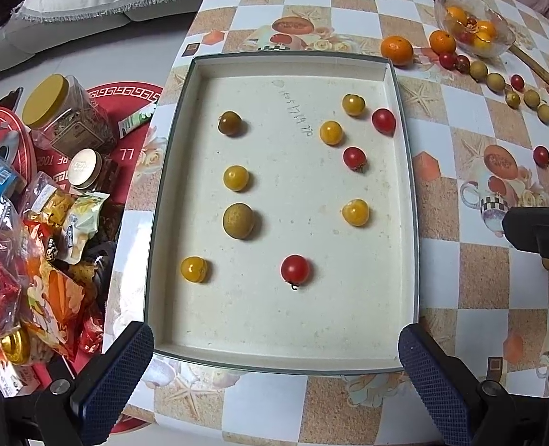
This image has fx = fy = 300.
[request] Let me know the depth of point x=262, y=234. Answer in centimetres.
[reply] 24.9 cm
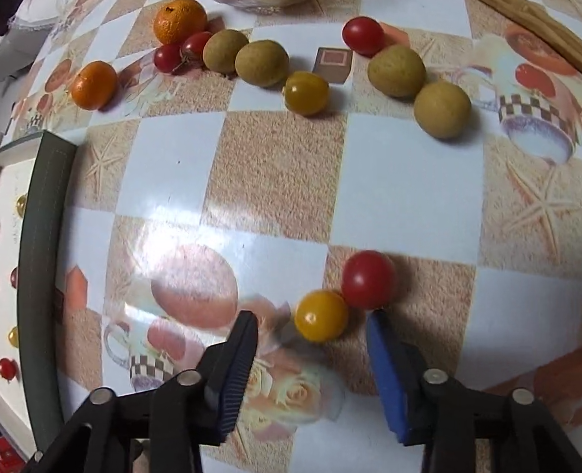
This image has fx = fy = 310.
[request] Let me know the depth of point x=271, y=69. Answer in centimetres.
[reply] 13.4 cm
